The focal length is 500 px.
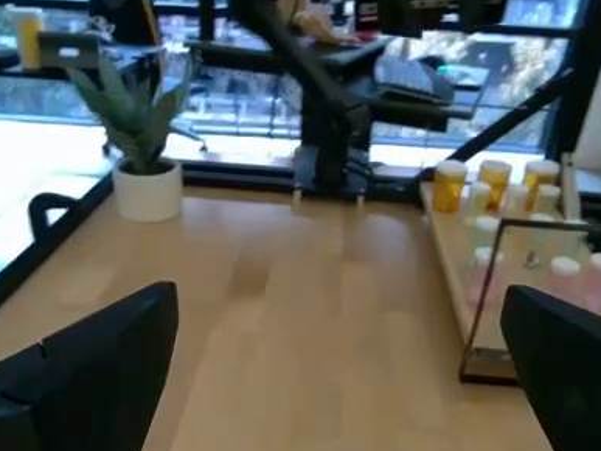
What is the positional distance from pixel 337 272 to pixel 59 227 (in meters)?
0.386

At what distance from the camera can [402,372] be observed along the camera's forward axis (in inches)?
19.96

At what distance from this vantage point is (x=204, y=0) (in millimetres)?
1294

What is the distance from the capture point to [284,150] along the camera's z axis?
102.0 centimetres

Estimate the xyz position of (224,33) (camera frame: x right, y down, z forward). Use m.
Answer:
(-0.206, -0.516, 1.346)

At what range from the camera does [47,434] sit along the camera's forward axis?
0.202 ft

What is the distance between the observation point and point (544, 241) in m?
0.609

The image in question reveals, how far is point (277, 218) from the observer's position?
30.89 inches

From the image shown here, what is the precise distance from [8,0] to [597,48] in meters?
3.433

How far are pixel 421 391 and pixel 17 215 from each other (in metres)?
0.686

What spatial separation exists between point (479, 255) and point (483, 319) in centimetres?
6.5

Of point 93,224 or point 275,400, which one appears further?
point 93,224

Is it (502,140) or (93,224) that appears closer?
(93,224)

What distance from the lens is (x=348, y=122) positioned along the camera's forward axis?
78.8 cm

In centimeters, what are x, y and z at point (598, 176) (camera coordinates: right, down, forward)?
(198.5, -32.6, 335.0)

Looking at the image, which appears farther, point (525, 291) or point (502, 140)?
point (502, 140)

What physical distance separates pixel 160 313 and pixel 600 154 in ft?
12.620

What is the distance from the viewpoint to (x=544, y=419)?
0.092m

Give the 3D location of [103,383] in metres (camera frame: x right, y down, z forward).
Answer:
(-0.030, 0.024, 0.075)

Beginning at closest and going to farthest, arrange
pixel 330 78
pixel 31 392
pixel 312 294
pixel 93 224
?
pixel 31 392 < pixel 312 294 < pixel 93 224 < pixel 330 78

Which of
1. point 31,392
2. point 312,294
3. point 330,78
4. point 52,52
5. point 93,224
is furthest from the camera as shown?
point 52,52

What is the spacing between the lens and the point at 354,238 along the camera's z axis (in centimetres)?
74.4

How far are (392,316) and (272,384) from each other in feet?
0.578
